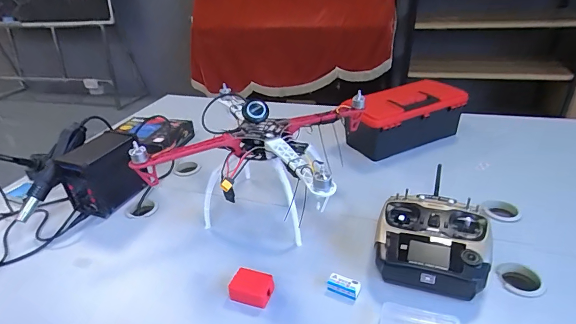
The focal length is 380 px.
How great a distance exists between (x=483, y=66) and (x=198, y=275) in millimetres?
1905

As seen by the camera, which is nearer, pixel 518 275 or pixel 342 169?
pixel 518 275

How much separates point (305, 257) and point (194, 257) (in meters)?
0.21

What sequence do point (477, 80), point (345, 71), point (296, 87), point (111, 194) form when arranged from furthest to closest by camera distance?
point (296, 87)
point (345, 71)
point (477, 80)
point (111, 194)

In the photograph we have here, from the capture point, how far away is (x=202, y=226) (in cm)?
78.4

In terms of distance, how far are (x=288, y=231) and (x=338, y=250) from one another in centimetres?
11.2

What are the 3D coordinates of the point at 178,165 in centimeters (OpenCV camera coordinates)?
(-29.1, 0.9, 100.1)

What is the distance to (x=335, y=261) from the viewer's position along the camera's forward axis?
652 mm

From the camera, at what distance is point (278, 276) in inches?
25.29

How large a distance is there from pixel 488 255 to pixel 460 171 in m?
0.36

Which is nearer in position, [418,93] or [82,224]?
[82,224]

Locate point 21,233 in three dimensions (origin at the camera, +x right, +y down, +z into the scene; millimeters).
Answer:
(-563, 151, 796)

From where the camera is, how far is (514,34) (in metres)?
1.77

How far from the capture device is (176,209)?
844 mm

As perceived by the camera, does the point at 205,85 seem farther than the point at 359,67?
Yes

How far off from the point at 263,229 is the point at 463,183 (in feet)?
1.63

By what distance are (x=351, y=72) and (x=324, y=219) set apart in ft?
5.31

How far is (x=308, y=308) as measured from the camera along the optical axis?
58.7 cm

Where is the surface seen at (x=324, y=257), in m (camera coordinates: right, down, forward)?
(0.064, 0.168, 0.667)

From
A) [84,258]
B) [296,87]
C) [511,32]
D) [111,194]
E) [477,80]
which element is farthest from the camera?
[296,87]

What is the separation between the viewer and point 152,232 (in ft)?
2.63

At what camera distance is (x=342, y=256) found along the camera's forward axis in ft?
2.17

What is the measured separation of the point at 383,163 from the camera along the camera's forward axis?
0.94 m
